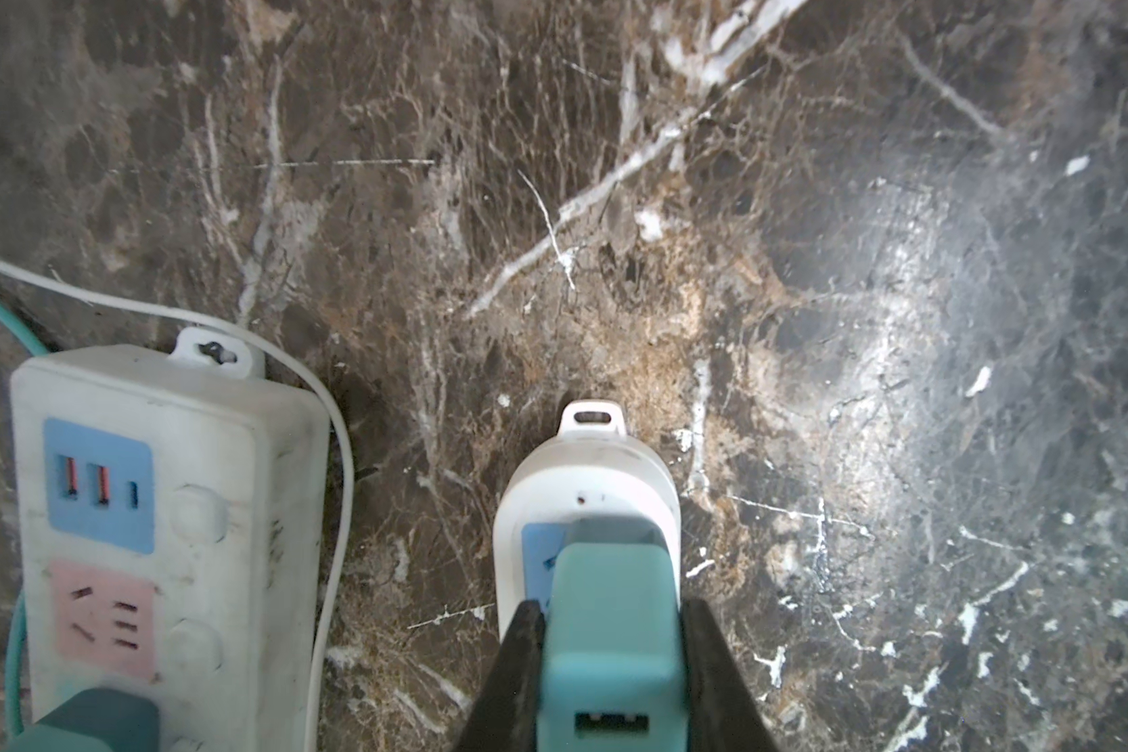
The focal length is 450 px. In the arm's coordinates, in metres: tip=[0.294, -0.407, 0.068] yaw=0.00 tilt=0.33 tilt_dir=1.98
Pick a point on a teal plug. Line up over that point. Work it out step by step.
Teal plug: pixel (610, 669)
Going straight down, the gripper lands at: (606, 629)
Gap right in the picture ~ 0.003 m
Gap up in the picture ~ 0.009 m (measured parallel to the ground, though from here the point appears below the landing spot)
Picture right, in the arm's axes = (cos(yaw), sin(yaw)) = (cos(0.00), sin(0.00)) = (1.000, 0.000)
Picture up, in the arm's axes = (-sin(yaw), cos(yaw)) = (0.000, 1.000)
Move = gap right * picture right + gap up * picture up = 0.003 * (1.000, 0.000) + 0.009 * (0.000, 1.000) = (0.003, 0.009) m
Target = tip + move = (0.294, -0.407) + (0.003, 0.009) = (0.297, -0.398) m
Length of the move = sqrt(0.003**2 + 0.009**2) = 0.009 m
Lined up before the move (within 0.02 m)? 0.009 < 0.02, so yes
